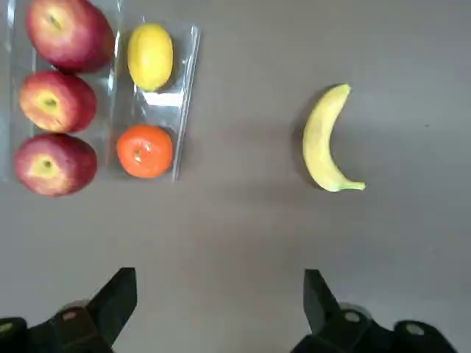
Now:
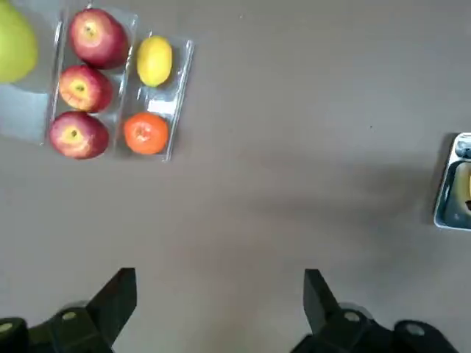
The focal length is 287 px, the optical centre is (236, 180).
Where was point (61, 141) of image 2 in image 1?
[31, 176]
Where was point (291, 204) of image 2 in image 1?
[328, 224]
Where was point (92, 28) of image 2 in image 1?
[57, 18]
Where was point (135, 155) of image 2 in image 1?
[135, 178]
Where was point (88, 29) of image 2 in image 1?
[52, 19]
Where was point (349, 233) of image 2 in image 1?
[400, 255]
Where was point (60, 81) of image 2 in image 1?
[22, 97]
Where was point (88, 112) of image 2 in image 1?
[65, 133]
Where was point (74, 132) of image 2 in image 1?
[47, 162]
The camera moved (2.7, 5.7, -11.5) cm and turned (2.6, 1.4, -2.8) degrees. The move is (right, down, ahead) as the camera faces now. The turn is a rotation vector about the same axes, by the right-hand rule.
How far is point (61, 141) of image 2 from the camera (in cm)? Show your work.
Match in image 1: (31, 176)
Lens distortion: small
Corrected for the turn = (31, 176) rotated by (-2.6, -1.4, 2.8) degrees = (20, 179)
Disparity in x = 20 - 61 = -41 px
Pixels from centre = 20 - 236 = -216 px
Depth = (focal length × move right - pixels from centre × move ahead) / disparity = (287 × 2.7 - (-216) × (-11.5)) / (-41) = (774.9 - 2484) / (-41) = -1709.1 / (-41) = 41.7 cm
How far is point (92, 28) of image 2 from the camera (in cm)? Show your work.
Match in image 1: (57, 18)
Lens distortion: small
Corrected for the turn = (57, 18) rotated by (-2.6, -1.4, 2.8) degrees = (60, 24)
Disparity in x = 60 - 92 = -32 px
Pixels from centre = 60 - 236 = -176 px
Depth = (focal length × move right - pixels from centre × move ahead) / disparity = (287 × 2.7 - (-176) × (-11.5)) / (-32) = (774.9 - 2024) / (-32) = -1249.1 / (-32) = 39.0 cm
